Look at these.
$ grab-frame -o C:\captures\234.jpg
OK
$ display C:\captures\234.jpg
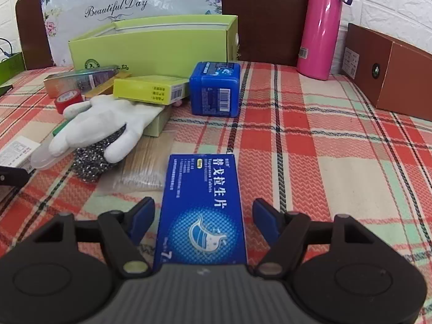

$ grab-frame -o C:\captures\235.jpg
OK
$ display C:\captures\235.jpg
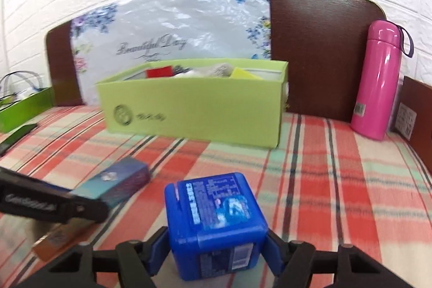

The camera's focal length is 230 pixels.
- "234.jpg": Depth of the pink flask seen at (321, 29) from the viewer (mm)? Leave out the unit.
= 316
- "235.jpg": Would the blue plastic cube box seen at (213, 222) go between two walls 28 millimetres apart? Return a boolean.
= False
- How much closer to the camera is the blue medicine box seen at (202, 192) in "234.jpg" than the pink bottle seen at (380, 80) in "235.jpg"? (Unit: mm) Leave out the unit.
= 107
